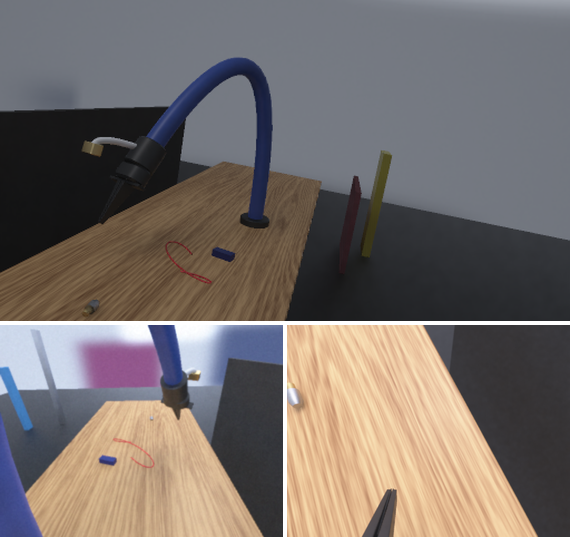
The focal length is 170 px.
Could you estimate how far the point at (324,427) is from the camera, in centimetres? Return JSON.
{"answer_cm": 23.0}
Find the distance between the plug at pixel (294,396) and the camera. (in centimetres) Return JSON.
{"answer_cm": 22.7}
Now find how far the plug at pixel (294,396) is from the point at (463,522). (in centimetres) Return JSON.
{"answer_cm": 26.5}
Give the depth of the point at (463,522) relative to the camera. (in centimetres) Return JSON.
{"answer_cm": 19.3}
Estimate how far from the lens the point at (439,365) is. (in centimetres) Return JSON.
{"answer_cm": 24.5}
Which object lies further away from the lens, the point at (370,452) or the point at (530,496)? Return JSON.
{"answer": "point at (530,496)"}
